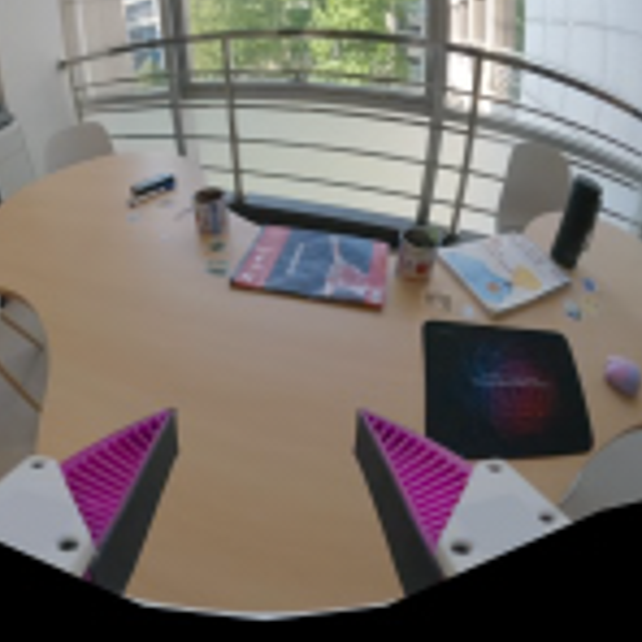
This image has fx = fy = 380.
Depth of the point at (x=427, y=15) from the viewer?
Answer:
approx. 1.31 m
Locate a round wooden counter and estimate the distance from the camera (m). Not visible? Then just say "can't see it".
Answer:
(x=214, y=357), 0.56 m
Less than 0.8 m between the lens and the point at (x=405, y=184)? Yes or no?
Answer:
no
